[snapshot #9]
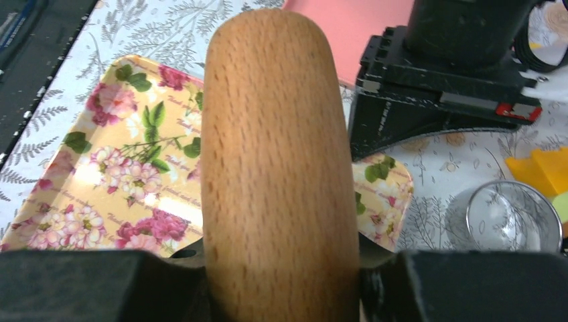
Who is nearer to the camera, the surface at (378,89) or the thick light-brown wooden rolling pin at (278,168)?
thick light-brown wooden rolling pin at (278,168)
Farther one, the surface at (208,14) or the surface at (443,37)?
surface at (208,14)
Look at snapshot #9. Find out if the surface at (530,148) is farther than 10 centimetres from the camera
yes
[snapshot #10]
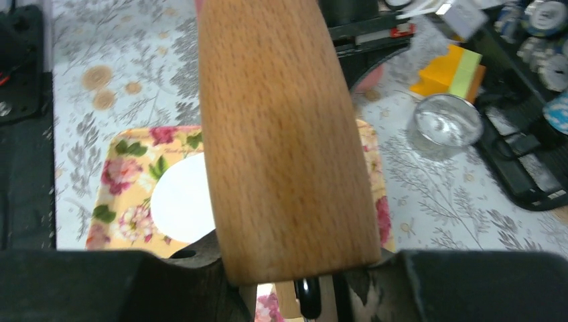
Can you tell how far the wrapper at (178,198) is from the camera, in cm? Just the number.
30.9
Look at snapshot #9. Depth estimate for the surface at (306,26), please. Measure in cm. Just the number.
7.0
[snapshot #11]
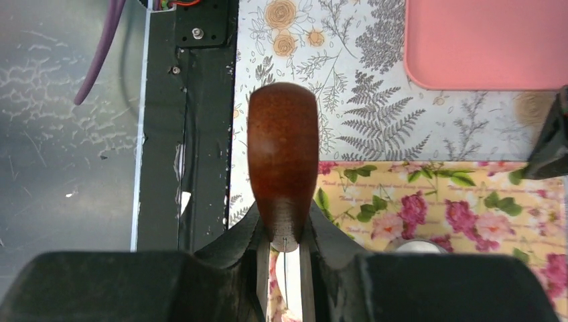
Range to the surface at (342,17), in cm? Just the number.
34.5
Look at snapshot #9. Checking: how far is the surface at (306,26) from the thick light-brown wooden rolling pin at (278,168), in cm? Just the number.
3.8
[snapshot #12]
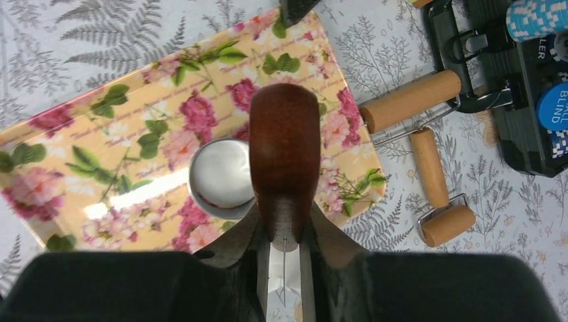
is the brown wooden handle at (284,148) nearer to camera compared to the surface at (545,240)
yes
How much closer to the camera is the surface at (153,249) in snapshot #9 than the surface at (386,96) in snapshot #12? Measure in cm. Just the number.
4.8
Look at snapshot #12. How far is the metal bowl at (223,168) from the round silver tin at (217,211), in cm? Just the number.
3.9
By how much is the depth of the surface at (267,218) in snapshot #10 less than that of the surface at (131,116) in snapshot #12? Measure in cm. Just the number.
18.4
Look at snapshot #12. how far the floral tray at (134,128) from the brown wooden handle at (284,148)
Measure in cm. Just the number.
22.9
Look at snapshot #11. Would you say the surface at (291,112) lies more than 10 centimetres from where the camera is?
no
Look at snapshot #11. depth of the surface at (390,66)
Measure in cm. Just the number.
33.3
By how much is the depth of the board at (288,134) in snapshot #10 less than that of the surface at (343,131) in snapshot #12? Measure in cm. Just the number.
23.1
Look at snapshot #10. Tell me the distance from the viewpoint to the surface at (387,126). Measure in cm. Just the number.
34.4
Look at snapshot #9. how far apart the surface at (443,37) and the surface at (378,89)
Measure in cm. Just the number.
4.2
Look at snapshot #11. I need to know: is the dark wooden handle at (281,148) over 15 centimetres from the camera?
no
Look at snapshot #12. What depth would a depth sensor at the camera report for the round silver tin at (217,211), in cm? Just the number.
25.2
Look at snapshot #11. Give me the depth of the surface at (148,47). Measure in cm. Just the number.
38.4
